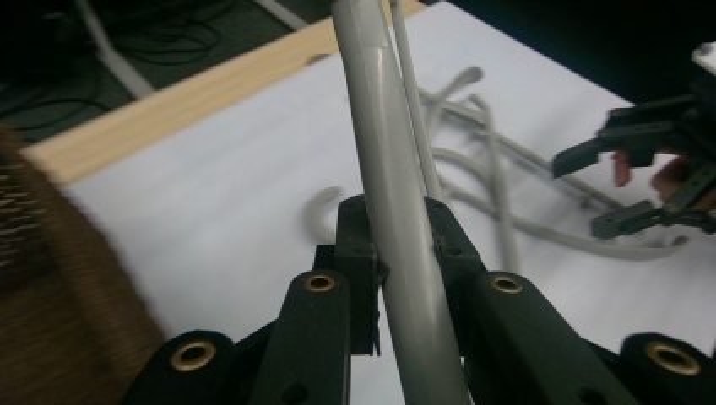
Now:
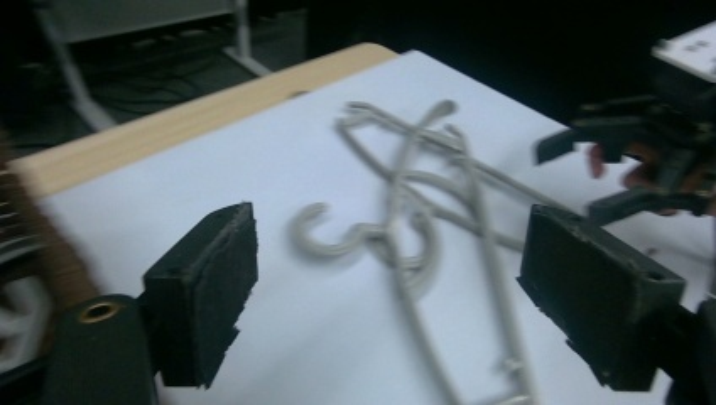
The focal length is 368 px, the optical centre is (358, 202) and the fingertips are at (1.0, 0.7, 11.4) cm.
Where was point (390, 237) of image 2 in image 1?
[403, 223]
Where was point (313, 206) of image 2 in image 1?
[328, 191]
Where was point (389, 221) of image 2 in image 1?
[403, 206]
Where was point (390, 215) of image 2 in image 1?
[405, 199]
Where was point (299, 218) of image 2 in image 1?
[314, 203]
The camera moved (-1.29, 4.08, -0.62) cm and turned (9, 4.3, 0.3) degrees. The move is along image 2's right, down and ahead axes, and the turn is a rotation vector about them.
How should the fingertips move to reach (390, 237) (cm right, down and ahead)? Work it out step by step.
Match in image 1: (403, 223)
Lens distortion: small
With the camera's turn undone = (403, 223) rotated by (-9, -4.3, -0.3) degrees = (376, 282)
Parallax in y = 282 - 237 = 45 px
Pixels from centre = 282 - 202 = 80 px
Depth = (focal length · move down - pixels from centre · move ahead) / parallax = (368 · 4.08 - 80 · (-0.62)) / 45 = (1501.44 - (-49.6)) / 45 = 1551.04 / 45 = 34.5 cm
Right of the camera = (x - centre x) · depth / focal length = (390 - 358) · 34.5 / 368 = 3.0 cm
Down from the camera = (y - centre y) · depth / focal length = (237 - 202) · 34.5 / 368 = 3.3 cm
From the fingertips = (right, down, depth) - fingertips = (3.0, 3.3, 34.5) - (1.0, 0.7, 11.4) = (2.0, 2.6, 23.1) cm
Between the fingers? no
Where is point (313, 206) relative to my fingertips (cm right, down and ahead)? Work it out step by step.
Match in image 1: (328, 191)
Lens distortion: small
With the camera's turn undone = (328, 191) rotated by (-9, -4.3, -0.3) degrees = (300, 249)
Parallax in y = 249 - 206 = 43 px
Pixels from centre = 249 - 202 = 47 px
Depth = (focal length · move down - pixels from centre · move ahead) / parallax = (368 · 4.08 - 47 · (-0.62)) / 43 = (1501.44 - (-29.14)) / 43 = 1530.58 / 43 = 35.6 cm
Right of the camera = (x - centre x) · depth / focal length = (313 - 358) · 35.6 / 368 = -4.4 cm
Down from the camera = (y - centre y) · depth / focal length = (206 - 202) · 35.6 / 368 = 0.4 cm
From the fingertips = (right, down, depth) - fingertips = (-4.4, 0.4, 35.6) - (1.0, 0.7, 11.4) = (-5.4, -0.3, 24.2) cm
Between the fingers? no
